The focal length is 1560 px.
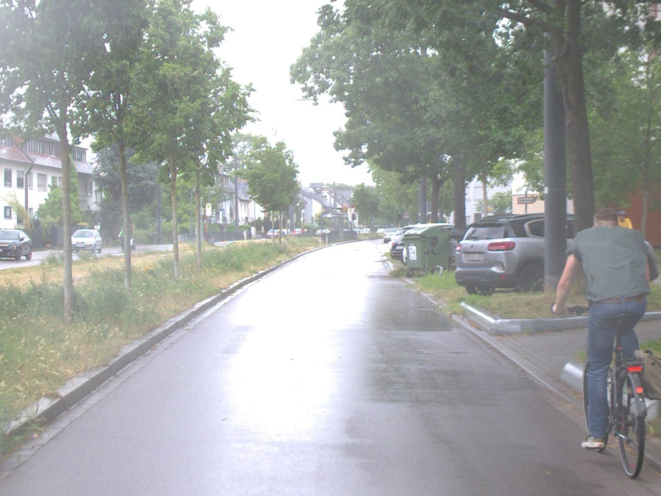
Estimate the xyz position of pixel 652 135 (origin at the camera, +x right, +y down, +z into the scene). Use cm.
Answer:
(1012, -351, 4921)

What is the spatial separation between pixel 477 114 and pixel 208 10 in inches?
288

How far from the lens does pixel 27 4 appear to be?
18410 millimetres

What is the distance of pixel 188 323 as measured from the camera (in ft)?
72.4

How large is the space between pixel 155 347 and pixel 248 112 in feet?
69.7

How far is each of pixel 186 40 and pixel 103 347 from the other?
57.5 feet

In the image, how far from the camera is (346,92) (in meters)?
44.9

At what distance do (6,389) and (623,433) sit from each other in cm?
480

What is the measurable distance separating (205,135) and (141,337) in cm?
1494

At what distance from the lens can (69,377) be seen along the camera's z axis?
45.4 feet

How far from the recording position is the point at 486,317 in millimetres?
24810

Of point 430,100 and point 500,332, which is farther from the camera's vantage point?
point 430,100

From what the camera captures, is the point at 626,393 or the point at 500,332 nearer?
the point at 626,393

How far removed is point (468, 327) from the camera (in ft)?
76.7

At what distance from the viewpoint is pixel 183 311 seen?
23247mm

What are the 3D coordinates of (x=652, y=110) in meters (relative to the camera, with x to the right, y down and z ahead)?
(10.28, -4.36, 50.03)

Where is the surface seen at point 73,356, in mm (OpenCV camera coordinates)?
(-2431, 1020, 14653)

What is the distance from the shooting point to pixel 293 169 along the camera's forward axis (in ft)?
244

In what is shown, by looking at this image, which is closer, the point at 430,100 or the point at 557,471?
the point at 557,471

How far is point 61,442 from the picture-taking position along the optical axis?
35.4ft

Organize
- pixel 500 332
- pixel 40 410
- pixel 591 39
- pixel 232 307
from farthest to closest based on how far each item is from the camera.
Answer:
pixel 232 307 > pixel 591 39 > pixel 500 332 > pixel 40 410

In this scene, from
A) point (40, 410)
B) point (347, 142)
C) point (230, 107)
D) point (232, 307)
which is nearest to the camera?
point (40, 410)

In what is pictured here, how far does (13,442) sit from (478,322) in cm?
1514
